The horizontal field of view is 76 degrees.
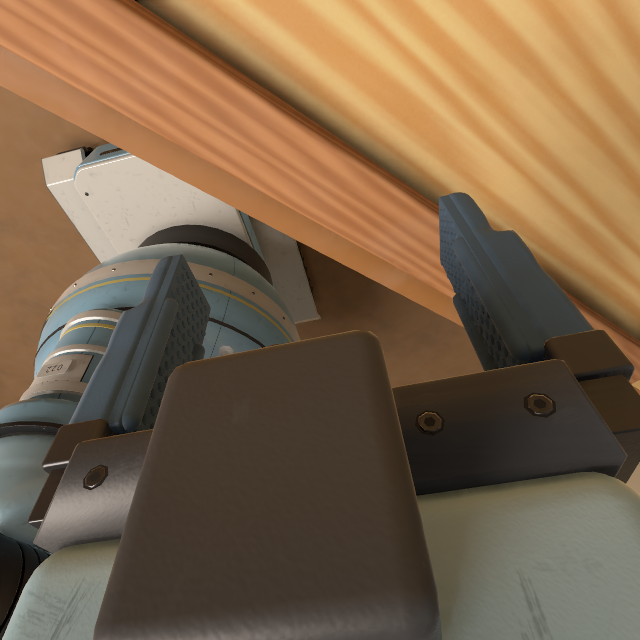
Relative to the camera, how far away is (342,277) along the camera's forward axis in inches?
53.97

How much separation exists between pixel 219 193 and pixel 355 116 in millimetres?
127

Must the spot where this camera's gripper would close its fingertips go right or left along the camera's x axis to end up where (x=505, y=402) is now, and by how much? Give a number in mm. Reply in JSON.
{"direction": "right", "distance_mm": 33}

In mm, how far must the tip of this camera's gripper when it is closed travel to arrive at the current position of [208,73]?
181

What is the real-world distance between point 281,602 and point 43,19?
1.065 feet

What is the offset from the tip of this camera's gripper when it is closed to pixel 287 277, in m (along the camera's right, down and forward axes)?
(-0.093, -0.100, 1.031)

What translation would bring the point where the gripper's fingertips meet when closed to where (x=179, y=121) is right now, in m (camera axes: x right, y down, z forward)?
(-0.094, -0.111, 0.120)

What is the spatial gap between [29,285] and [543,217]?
1.50 meters

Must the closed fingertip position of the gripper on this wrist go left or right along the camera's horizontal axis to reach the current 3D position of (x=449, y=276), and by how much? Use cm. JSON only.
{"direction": "right", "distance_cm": 4.9}

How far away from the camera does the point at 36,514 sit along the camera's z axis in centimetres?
8.3

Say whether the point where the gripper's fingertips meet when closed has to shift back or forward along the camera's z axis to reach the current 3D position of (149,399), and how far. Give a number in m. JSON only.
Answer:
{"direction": "back", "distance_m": 0.046}

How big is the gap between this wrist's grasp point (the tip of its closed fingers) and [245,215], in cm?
91.8

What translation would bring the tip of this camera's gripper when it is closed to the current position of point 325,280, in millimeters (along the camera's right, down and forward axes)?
(21, -110, 1219)

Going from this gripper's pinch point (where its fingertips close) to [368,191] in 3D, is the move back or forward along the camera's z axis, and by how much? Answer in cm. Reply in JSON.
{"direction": "forward", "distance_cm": 16.0}

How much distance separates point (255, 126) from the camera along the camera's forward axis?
0.922ft

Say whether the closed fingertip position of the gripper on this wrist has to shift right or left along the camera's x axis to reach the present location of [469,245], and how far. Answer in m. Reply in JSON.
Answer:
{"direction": "right", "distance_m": 0.046}

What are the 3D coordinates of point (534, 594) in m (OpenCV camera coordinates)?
(0.025, 0.032, 0.048)

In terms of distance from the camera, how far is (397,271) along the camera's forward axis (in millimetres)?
406

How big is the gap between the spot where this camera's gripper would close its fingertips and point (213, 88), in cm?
17.9

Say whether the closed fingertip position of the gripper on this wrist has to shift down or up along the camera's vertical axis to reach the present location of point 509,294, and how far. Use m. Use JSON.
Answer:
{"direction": "down", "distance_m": 0.018}
